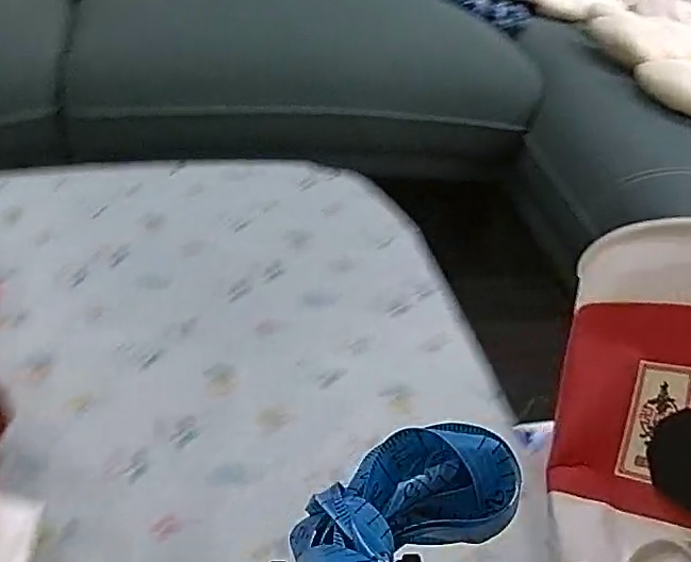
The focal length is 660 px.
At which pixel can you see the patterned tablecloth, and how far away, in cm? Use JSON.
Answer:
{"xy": [181, 314], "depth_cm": 37.1}

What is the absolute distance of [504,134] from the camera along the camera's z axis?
99.6 centimetres

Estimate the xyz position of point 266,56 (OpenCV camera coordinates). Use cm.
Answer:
(-10.2, -30.0, 83.4)

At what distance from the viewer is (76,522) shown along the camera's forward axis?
0.863 feet

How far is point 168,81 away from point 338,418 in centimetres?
60.5

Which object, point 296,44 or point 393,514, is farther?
point 296,44

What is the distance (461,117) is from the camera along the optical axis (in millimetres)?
958

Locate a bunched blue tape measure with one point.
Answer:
[394, 527]

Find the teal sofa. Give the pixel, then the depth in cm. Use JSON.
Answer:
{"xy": [128, 37], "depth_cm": 78.5}

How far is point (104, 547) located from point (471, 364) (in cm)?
23.7

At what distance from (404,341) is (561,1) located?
112.6 centimetres

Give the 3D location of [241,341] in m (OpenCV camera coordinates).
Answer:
(-0.058, 0.033, 0.364)

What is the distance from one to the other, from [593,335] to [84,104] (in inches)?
30.53

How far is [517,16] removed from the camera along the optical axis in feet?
3.73

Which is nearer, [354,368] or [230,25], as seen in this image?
[354,368]

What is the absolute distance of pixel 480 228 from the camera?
1.32 m

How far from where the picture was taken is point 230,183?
47.8 cm

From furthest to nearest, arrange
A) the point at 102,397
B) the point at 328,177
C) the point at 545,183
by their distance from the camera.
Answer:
the point at 545,183 > the point at 328,177 > the point at 102,397

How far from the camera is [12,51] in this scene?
73.5 cm

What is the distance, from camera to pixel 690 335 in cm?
13.2
